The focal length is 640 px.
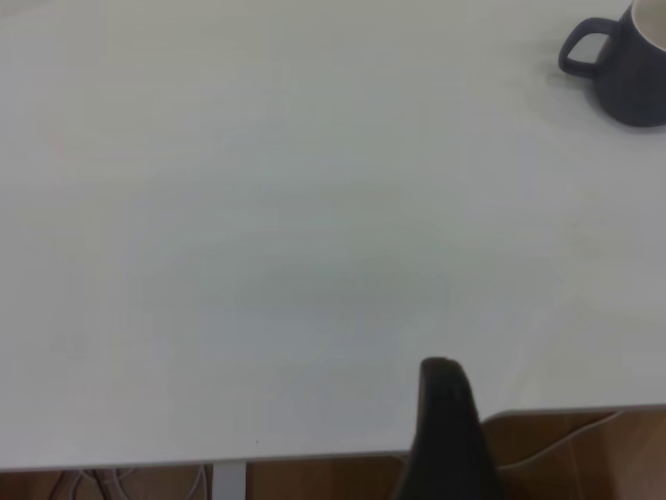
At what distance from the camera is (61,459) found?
0.445 meters

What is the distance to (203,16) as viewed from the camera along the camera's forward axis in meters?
0.626

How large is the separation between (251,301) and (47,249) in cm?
17.3

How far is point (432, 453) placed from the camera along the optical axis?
0.095 metres

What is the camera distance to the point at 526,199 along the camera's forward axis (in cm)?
52.7

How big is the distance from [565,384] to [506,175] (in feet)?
0.592

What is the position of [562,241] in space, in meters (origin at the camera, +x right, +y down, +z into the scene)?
(0.177, -0.013, 0.509)

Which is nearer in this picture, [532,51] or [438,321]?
[438,321]

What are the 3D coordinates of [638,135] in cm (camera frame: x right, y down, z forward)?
(25.7, -10.5, 55.4)

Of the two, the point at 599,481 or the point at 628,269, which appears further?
the point at 599,481

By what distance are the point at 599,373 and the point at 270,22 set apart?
432 mm

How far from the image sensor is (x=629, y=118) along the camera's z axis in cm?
54.6

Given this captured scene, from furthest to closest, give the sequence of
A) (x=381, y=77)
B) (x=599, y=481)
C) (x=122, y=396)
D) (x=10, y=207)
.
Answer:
(x=599, y=481), (x=381, y=77), (x=10, y=207), (x=122, y=396)

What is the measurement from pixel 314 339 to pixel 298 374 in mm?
29

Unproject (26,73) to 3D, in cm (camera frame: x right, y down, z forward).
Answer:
(-29.1, -17.1, 59.8)

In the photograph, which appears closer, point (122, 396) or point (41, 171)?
point (122, 396)

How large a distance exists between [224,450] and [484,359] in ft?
0.643

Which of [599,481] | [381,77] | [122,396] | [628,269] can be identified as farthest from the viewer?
[599,481]

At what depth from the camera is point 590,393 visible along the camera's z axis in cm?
45.5

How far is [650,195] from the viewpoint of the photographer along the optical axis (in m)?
0.527

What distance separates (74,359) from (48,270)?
81 millimetres

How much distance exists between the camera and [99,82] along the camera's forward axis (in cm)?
59.1

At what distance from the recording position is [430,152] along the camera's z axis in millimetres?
550
